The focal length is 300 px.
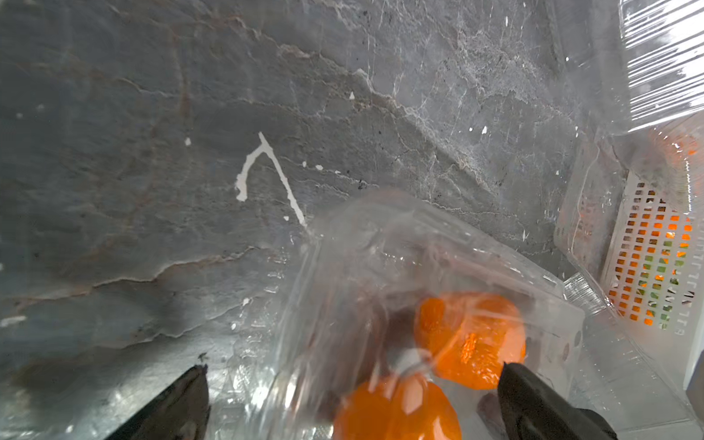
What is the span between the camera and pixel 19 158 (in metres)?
0.08

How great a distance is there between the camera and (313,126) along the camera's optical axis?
0.13 metres

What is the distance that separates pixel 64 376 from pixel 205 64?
0.10 m

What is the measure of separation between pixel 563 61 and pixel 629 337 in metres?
0.34

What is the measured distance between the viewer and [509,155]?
226 mm

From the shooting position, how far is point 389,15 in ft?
0.46

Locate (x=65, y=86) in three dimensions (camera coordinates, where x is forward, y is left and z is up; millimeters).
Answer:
(82, 77, 34)

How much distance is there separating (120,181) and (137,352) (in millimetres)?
53

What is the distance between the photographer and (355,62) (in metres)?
0.13

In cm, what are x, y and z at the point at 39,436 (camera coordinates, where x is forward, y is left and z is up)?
(8.9, 9.2, -6.0)

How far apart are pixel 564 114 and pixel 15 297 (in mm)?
364

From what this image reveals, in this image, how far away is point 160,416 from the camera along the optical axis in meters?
0.07

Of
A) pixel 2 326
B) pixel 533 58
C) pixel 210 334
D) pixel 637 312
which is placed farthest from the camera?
pixel 637 312

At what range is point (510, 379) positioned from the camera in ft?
0.30

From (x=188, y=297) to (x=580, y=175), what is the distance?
0.38 m

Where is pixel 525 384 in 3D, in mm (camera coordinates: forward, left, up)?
(83, -49, -43)

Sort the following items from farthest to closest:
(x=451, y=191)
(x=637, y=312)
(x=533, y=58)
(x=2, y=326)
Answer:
(x=637, y=312) → (x=533, y=58) → (x=451, y=191) → (x=2, y=326)

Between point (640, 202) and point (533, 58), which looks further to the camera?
point (640, 202)

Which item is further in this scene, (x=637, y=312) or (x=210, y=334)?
(x=637, y=312)

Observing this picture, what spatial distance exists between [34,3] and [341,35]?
95 mm

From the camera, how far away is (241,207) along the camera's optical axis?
11.4 cm

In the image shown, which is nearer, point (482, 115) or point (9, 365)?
point (9, 365)

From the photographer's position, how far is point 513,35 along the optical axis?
20.5 cm
